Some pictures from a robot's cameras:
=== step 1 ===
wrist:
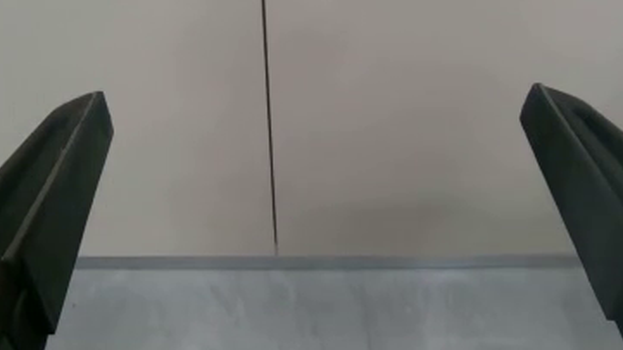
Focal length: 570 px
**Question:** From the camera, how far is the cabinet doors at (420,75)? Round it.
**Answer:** 46 centimetres

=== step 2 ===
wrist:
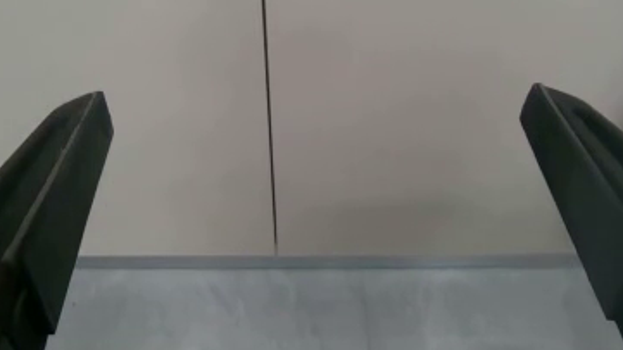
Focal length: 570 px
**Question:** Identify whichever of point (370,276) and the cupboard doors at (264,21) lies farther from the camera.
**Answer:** Point (370,276)

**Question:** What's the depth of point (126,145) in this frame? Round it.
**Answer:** 51 centimetres

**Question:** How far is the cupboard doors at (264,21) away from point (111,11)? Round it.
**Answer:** 11 centimetres

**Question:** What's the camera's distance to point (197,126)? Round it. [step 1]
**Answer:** 49 centimetres

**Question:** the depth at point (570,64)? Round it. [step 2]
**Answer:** 47 centimetres

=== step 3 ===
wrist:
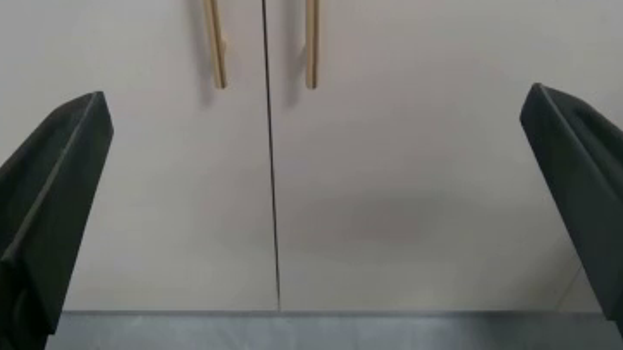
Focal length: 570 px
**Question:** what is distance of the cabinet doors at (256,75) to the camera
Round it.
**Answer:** 50 centimetres

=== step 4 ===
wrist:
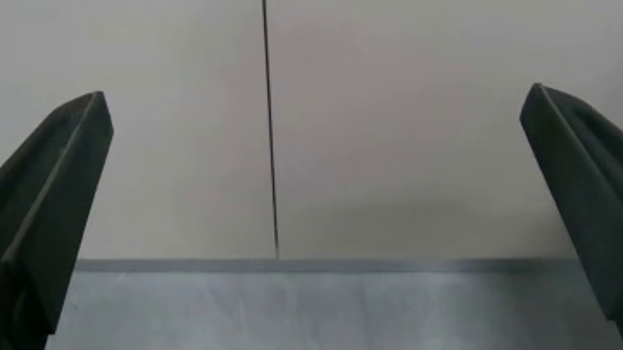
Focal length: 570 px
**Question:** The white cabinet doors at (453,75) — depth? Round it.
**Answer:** 47 centimetres

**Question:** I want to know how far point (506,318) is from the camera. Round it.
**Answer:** 73 centimetres

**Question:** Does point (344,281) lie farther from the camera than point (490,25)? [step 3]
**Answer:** Yes

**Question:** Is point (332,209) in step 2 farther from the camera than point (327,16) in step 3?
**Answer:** Yes

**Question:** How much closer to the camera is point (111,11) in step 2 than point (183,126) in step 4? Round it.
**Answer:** 9 centimetres

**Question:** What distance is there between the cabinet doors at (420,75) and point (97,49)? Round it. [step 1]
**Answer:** 26 centimetres

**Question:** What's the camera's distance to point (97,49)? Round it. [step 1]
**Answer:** 43 centimetres

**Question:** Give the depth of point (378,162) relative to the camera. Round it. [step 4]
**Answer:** 54 centimetres

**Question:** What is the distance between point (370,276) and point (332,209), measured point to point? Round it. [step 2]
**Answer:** 19 centimetres

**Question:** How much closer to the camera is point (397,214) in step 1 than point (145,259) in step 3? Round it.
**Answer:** 14 centimetres

